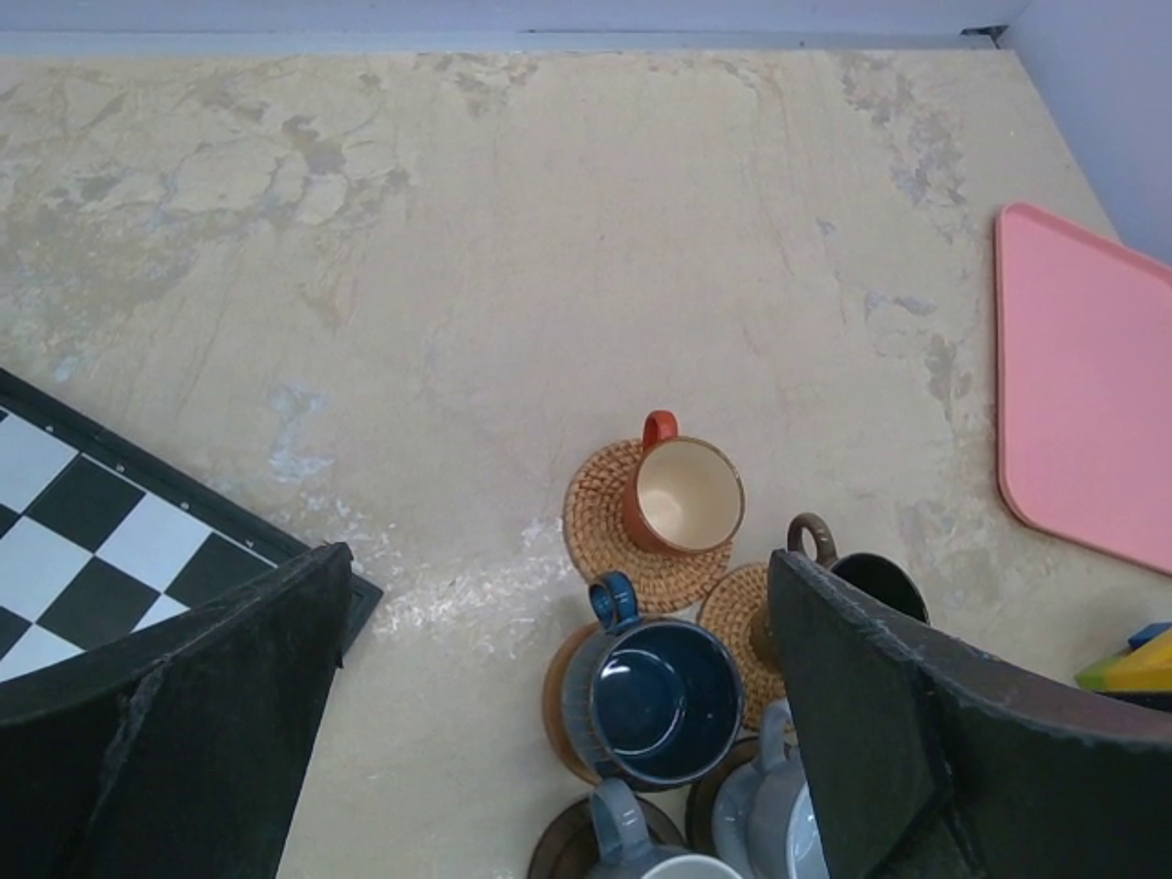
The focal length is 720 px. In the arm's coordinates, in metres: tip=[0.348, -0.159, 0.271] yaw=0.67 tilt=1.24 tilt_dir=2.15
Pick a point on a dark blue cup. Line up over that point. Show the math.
Dark blue cup: at (652, 694)
Going straight down, the gripper lands at: (447, 664)
Error right in the image ≈ 0.110 m
Error up in the image ≈ -0.014 m
Image right, in the arm's axes = (cos(yaw), sin(yaw)) = (cos(0.67), sin(0.67)) = (0.784, 0.621)
Image up, in the arm's axes = (-sin(yaw), cos(yaw)) = (-0.621, 0.784)
Move = error right · image right + error up · image up = 0.110 · (0.784, 0.621) + (-0.014) · (-0.621, 0.784) = (0.095, 0.057) m
Target = tip + move = (0.348, -0.159) + (0.095, 0.057) = (0.443, -0.102) m
Distance to move = √(0.095² + 0.057²) = 0.111 m
Lined up to begin with (within 0.02 m)? 0.111 ≥ 0.02, so no
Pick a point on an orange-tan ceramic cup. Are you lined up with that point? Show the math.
Orange-tan ceramic cup: at (685, 493)
Going straight down, the gripper lands at: (447, 664)
Error right in the image ≈ 0.113 m
Error up in the image ≈ 0.086 m
Image right, in the arm's axes = (cos(yaw), sin(yaw)) = (cos(0.67), sin(0.67)) = (0.784, 0.621)
Image up, in the arm's axes = (-sin(yaw), cos(yaw)) = (-0.621, 0.784)
Move = error right · image right + error up · image up = 0.113 · (0.784, 0.621) + 0.086 · (-0.621, 0.784) = (0.035, 0.138) m
Target = tip + move = (0.348, -0.159) + (0.035, 0.138) = (0.383, -0.021) m
Distance to move = √(0.035² + 0.138²) = 0.142 m
Lined up (within 0.02 m)? 0.142 ≥ 0.02, so no
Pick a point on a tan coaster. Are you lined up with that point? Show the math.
Tan coaster: at (552, 687)
Going straight down, the gripper lands at: (447, 664)
Error right in the image ≈ 0.055 m
Error up in the image ≈ -0.011 m
Image right, in the arm's axes = (cos(yaw), sin(yaw)) = (cos(0.67), sin(0.67)) = (0.784, 0.621)
Image up, in the arm's axes = (-sin(yaw), cos(yaw)) = (-0.621, 0.784)
Move = error right · image right + error up · image up = 0.055 · (0.784, 0.621) + (-0.011) · (-0.621, 0.784) = (0.050, 0.026) m
Target = tip + move = (0.348, -0.159) + (0.050, 0.026) = (0.398, -0.133) m
Distance to move = √(0.050² + 0.026²) = 0.056 m
Lined up (within 0.02 m)? 0.056 ≥ 0.02, so no
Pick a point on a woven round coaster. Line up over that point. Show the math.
Woven round coaster: at (726, 614)
Going straight down, the gripper lands at: (447, 664)
Error right in the image ≈ 0.161 m
Error up in the image ≈ 0.032 m
Image right, in the arm's axes = (cos(yaw), sin(yaw)) = (cos(0.67), sin(0.67)) = (0.784, 0.621)
Image up, in the arm's axes = (-sin(yaw), cos(yaw)) = (-0.621, 0.784)
Move = error right · image right + error up · image up = 0.161 · (0.784, 0.621) + 0.032 · (-0.621, 0.784) = (0.106, 0.125) m
Target = tip + move = (0.348, -0.159) + (0.106, 0.125) = (0.454, -0.034) m
Distance to move = √(0.106² + 0.125²) = 0.164 m
Lined up to begin with (within 0.02 m)? 0.164 ≥ 0.02, so no
